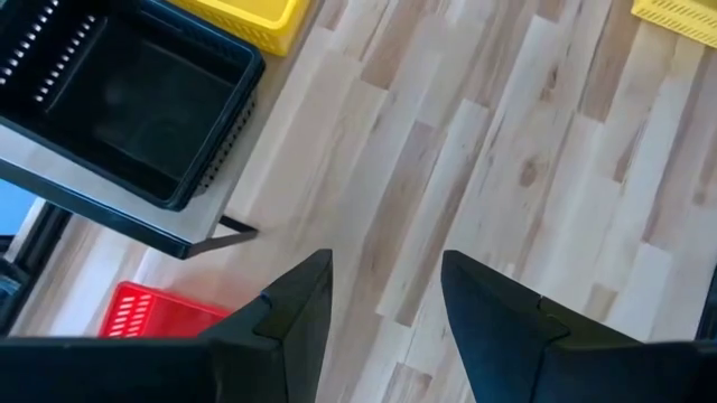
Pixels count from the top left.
Q: Distance to the surface at 415,97 exceeds distance to the surface at 72,80 by how much (centimetres)? A rough figure will do.
A: Roughly 18 cm
Q: Find out if the surface at 527,19 is farther than 100 cm from the camera
A: Nope
Q: Find the distance between the surface at 110,280 and the camera. I need it in centimetres. A rough figure will do.
A: Roughly 40 cm
Q: The surface at 536,147 vs the surface at 294,287, which is nearer the lens?
A: The surface at 294,287
Q: Looking at this photo, what's the depth of the surface at 282,311 (centimetres)? A rough figure will do.
A: Roughly 7 cm
Q: Based on this photo, what's the distance between the surface at 536,147 and the surface at 72,80 (centimetres)? A rough figure will do.
A: Roughly 46 cm
Q: How far are the surface at 110,280 and the surface at 282,311 from each other (centimetres)? A rough figure will do.
A: Roughly 44 cm
Q: Can you estimate how far the surface at 294,287 is from the surface at 415,97 (centimetres)? A rough figure will do.
A: Roughly 40 cm
